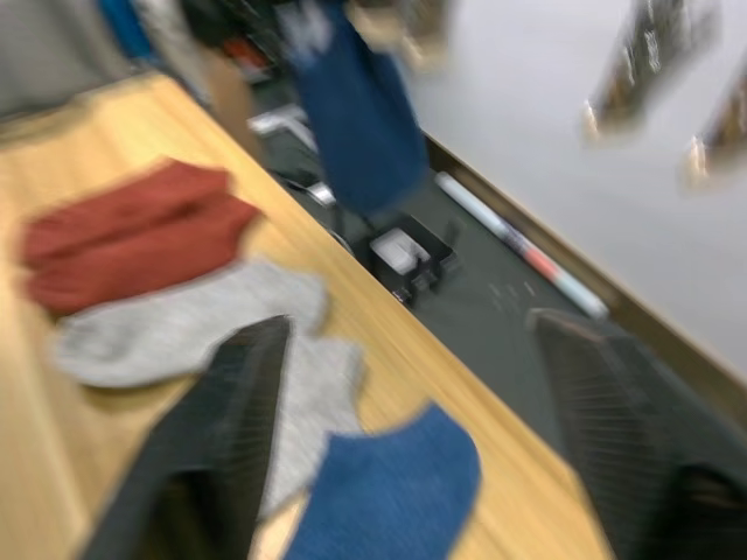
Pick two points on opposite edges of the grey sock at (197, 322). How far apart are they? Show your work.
Actual size ~ 20.4 cm
Opposite edges: (60, 366), (323, 283)
Size in pixels = sqrt((323 - 60)**2 + (366 - 283)**2) = 276 px
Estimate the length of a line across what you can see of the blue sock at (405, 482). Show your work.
Actual size ~ 10.3 cm
Opposite edges: (315, 482), (479, 482)
Size in pixels = 479 - 315 = 164 px
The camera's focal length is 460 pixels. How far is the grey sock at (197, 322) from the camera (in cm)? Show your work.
Depth = focal length * actual size / size in pixels = 460 * 20.4 / 276 = 34.0 cm
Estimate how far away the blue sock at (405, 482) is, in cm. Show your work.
Depth = focal length * actual size / size in pixels = 460 * 10.3 / 164 = 28.9 cm
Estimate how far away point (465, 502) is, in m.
0.278
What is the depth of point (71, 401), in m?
0.330
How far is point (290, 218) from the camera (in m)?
0.449
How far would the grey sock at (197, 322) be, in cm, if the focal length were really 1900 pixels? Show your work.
Depth = focal length * actual size / size in pixels = 1900 * 20.4 / 276 = 140.4 cm
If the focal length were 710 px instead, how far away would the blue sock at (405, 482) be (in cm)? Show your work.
Depth = focal length * actual size / size in pixels = 710 * 10.3 / 164 = 44.6 cm
